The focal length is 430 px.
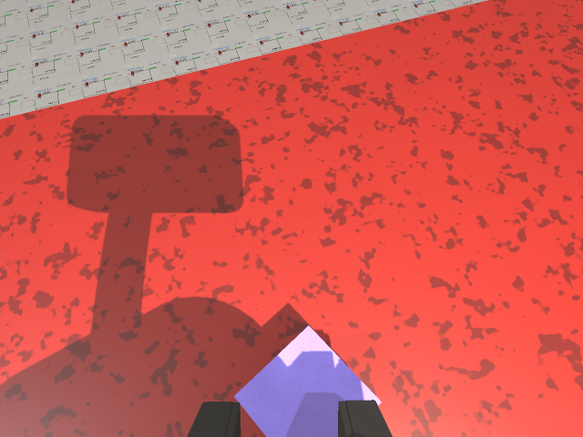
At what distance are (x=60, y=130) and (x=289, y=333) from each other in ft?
0.668

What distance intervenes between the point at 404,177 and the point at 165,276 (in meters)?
0.154

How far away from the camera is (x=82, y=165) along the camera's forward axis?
0.891 ft

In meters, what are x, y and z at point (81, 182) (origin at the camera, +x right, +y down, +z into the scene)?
(-0.130, -0.022, 0.265)

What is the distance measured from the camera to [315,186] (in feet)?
0.864

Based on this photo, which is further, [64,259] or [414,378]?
[64,259]

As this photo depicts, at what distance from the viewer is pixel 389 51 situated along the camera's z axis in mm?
320

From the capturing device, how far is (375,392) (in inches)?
8.15

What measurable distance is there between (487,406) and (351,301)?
8.0 cm

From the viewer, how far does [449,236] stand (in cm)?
24.7

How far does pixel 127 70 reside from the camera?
1.474 m

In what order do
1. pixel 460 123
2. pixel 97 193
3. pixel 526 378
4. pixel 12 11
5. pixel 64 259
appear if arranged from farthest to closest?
pixel 12 11 > pixel 460 123 > pixel 97 193 > pixel 64 259 > pixel 526 378

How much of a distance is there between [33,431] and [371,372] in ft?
0.532

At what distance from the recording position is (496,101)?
0.971 feet

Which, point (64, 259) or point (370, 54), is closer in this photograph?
point (64, 259)

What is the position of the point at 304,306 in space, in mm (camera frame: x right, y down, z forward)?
(7, 47, 228)

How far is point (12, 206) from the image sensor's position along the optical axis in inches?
10.13
